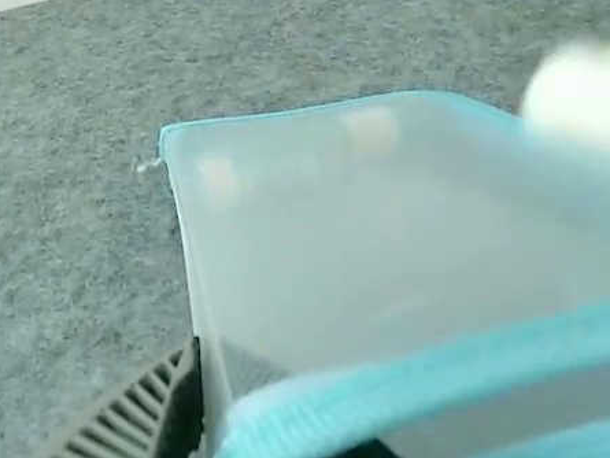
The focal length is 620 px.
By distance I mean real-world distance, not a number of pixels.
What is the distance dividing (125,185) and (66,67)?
10.2 cm

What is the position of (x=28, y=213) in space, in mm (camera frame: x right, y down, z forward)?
(-118, -7, 259)

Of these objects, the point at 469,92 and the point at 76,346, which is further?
the point at 469,92

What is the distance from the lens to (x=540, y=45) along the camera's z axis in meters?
0.296

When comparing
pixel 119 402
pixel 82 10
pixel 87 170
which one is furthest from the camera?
pixel 82 10

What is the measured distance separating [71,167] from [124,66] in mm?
74

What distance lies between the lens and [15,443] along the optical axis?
19.5 cm

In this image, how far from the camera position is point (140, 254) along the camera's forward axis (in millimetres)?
239

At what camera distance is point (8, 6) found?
37.1cm

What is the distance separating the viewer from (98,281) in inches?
9.18

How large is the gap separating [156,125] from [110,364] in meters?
0.123

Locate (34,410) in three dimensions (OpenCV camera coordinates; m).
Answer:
(-0.091, 0.061, 0.202)

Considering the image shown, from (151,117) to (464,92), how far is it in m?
0.144

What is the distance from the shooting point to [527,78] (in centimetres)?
28.3

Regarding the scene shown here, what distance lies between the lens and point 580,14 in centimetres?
30.6

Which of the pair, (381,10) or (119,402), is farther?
(381,10)

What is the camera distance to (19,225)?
25.5 cm

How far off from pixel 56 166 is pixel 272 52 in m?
0.120

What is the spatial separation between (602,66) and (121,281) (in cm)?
22.4

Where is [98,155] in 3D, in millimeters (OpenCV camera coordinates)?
(-94, -33, 278)

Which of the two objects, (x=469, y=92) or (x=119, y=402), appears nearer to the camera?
(x=119, y=402)

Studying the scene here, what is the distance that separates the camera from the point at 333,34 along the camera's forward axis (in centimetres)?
32.1

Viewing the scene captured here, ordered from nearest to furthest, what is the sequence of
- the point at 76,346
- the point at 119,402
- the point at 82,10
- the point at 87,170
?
the point at 119,402 < the point at 76,346 < the point at 87,170 < the point at 82,10
